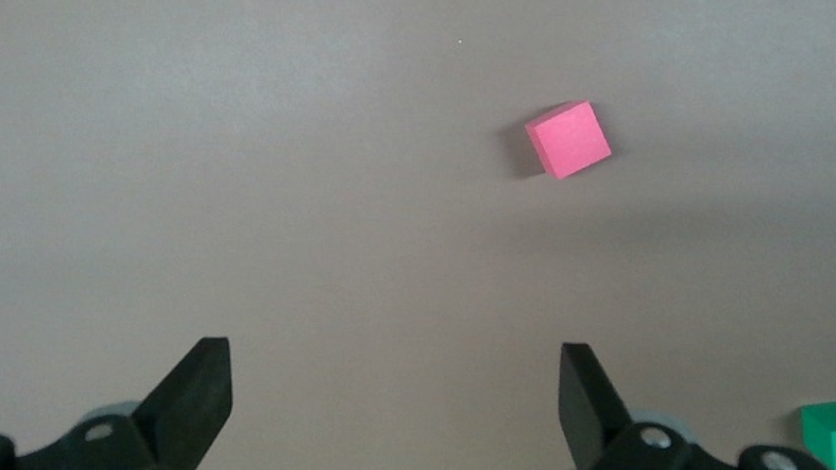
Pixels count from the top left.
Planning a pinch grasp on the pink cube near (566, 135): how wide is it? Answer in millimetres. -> 65 millimetres
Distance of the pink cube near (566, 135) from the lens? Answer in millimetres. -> 554 millimetres
